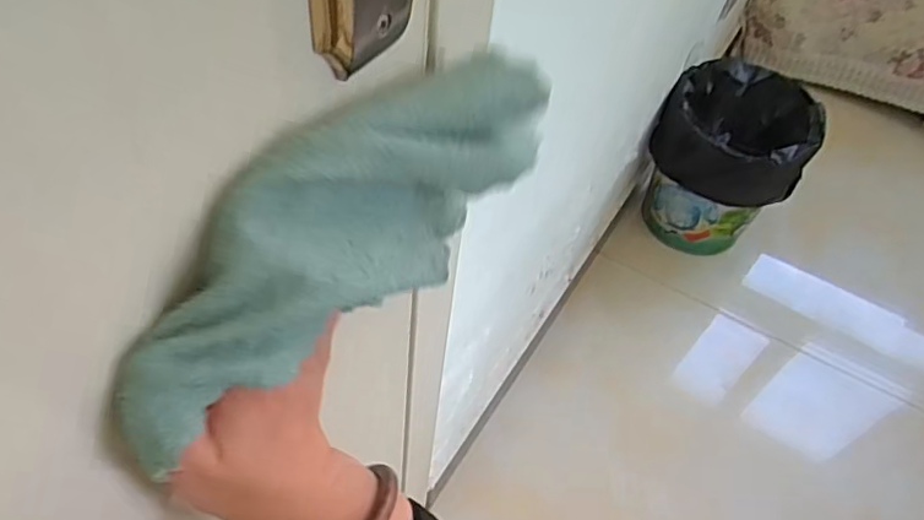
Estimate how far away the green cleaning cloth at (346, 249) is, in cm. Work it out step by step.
Edge pixels: (113, 389), (546, 79)
Real size ≈ 20.8 cm
Apparent size = √((546 − 113)² + (389 − 79)²) = 533 px
Focal length ≈ 690 px
Depth = focal length × real size / apparent size = 690 × 20.8 / 533 = 26.9 cm
